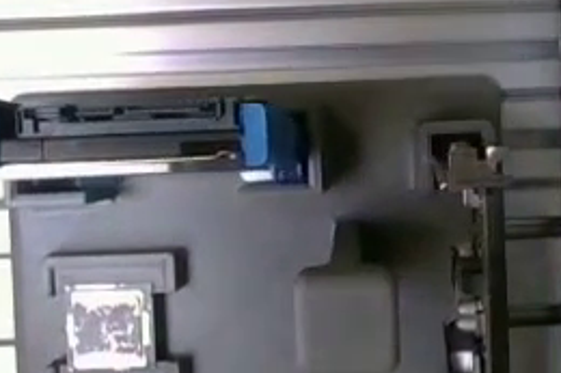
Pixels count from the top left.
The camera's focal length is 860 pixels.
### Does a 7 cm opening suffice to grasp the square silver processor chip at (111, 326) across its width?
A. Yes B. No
A. Yes

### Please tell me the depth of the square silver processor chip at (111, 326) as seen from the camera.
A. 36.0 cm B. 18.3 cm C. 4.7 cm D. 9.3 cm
A. 36.0 cm

